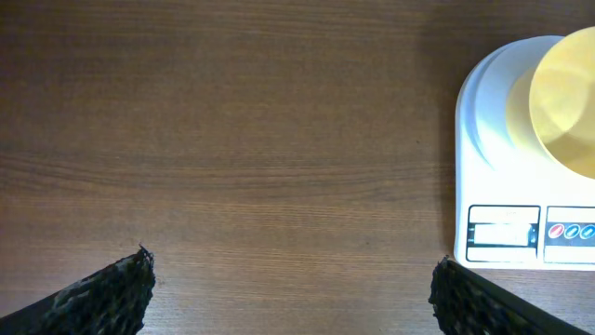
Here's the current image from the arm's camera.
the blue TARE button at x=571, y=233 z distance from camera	0.28 m.
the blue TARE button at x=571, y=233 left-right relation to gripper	Right.
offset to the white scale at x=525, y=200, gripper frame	Right by 0.22 m / down by 0.08 m / forward by 0.17 m.
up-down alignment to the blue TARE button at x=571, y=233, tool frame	Down by 0.11 m.
